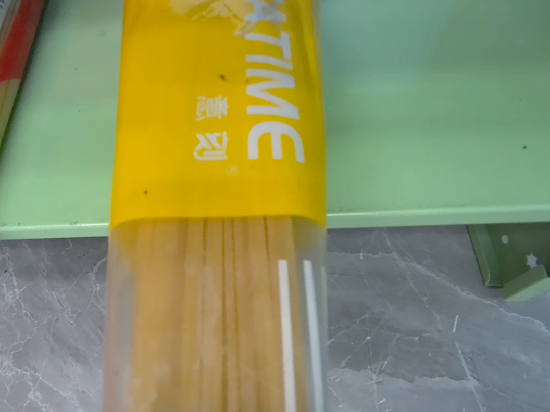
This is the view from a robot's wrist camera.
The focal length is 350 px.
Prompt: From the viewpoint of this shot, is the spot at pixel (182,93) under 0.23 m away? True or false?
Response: True

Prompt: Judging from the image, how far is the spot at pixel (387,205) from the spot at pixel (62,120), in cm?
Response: Close to 16.0 cm.

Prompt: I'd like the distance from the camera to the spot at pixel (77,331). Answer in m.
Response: 0.238 m, roughly.

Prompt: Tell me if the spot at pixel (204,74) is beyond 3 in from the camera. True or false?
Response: True

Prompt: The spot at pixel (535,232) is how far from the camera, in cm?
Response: Somewhere near 23.0 cm.

